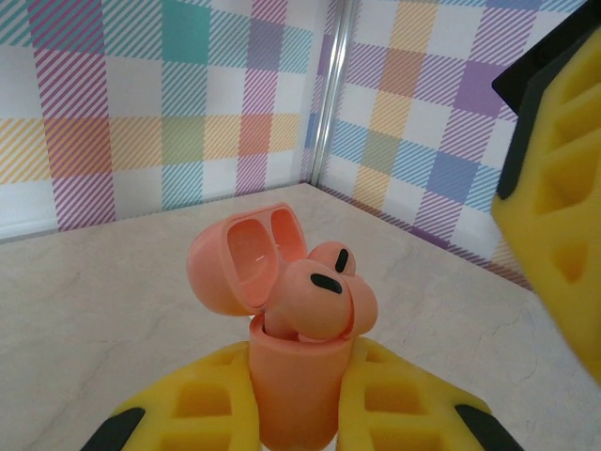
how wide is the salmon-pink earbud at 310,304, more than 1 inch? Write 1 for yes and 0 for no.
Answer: 0
